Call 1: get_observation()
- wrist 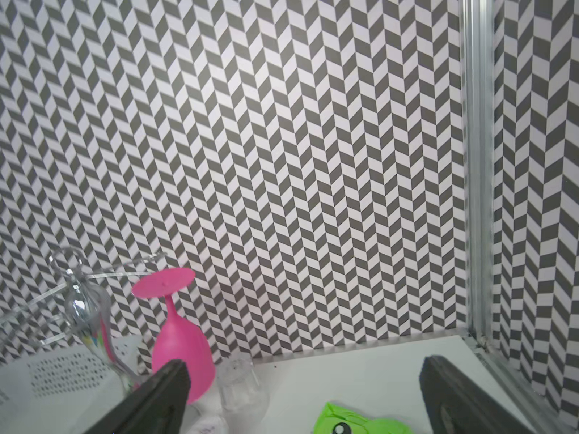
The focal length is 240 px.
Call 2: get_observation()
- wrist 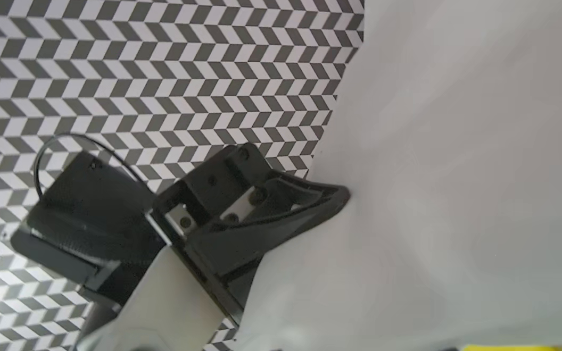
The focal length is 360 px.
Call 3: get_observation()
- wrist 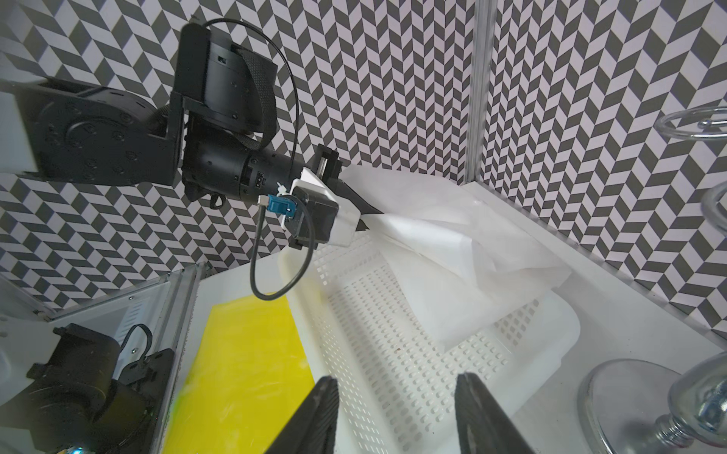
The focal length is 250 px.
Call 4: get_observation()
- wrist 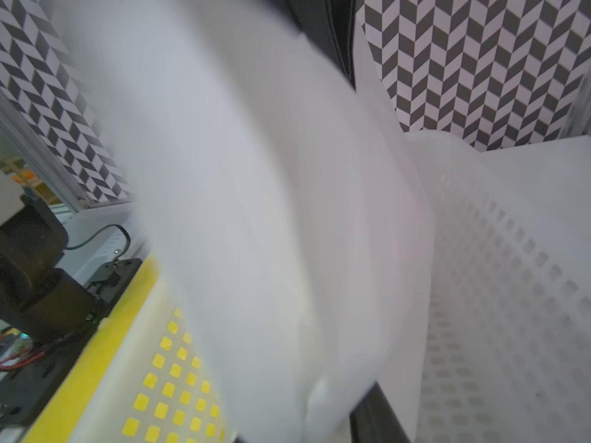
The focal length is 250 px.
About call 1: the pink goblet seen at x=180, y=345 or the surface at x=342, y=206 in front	pink goblet seen at x=180, y=345
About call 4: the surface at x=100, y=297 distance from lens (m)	0.313
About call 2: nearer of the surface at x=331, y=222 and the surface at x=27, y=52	surface at x=331, y=222
